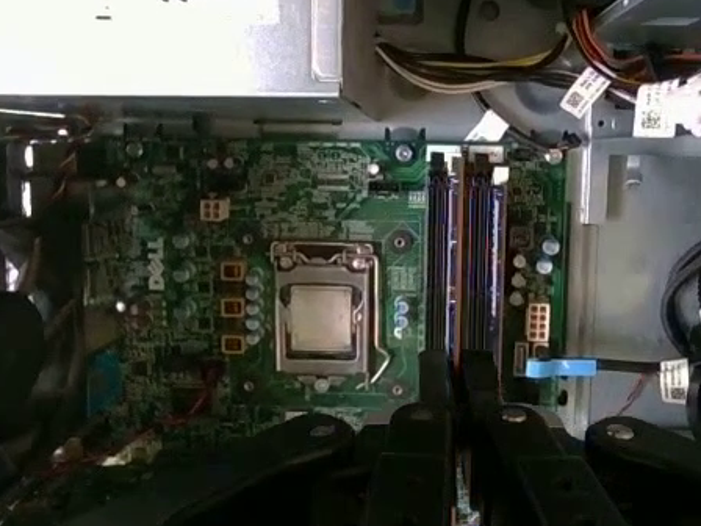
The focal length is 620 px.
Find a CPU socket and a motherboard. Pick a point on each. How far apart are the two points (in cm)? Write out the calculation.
CPU socket: at (324, 281), depth ≈ 30.2 cm
Motherboard: at (269, 273), depth ≈ 30.5 cm
Difference across the image ≈ 2.8 cm
Depth difference = 30.5 − 30.2 = 0.3 cm
Straight-line distance = √(difference across the image² + depth difference²) = √(2.8² + 0.3²) = 2.8 cm
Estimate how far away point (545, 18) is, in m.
0.30
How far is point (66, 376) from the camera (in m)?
0.25
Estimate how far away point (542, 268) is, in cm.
29.6
